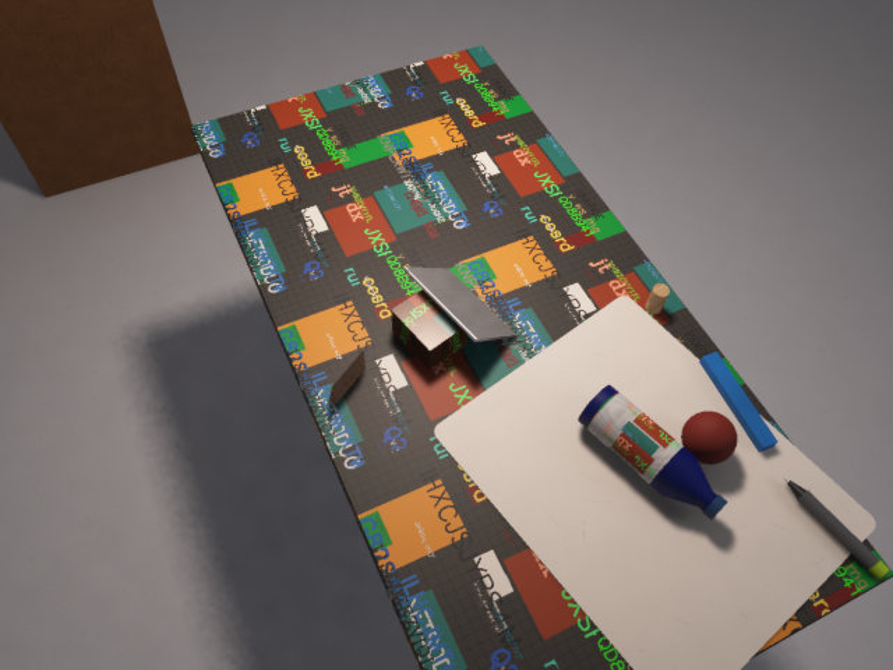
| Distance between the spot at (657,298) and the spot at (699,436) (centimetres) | 22.3cm |
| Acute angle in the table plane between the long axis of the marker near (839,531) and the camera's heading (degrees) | 40° |
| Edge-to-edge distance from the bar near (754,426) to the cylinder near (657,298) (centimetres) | 9.3cm |
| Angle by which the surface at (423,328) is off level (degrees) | 1° |
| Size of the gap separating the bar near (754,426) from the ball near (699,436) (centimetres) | 3.8cm |
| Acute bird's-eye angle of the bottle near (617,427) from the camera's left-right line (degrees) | 46° |
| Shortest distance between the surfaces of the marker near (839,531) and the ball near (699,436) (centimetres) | 7.3cm |
